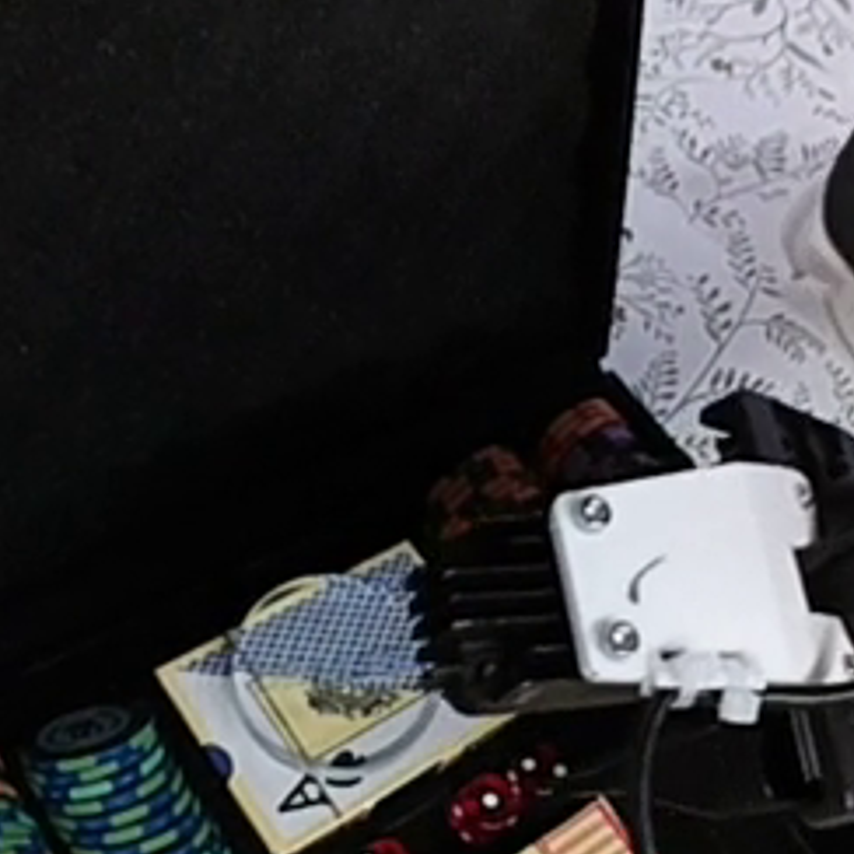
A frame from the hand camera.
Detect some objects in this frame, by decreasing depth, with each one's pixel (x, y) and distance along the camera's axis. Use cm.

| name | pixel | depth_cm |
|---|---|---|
| blue poker chip | [78, 733] | 31.7 |
| blue poker chip | [145, 754] | 31.1 |
| blue poker chip | [159, 817] | 30.0 |

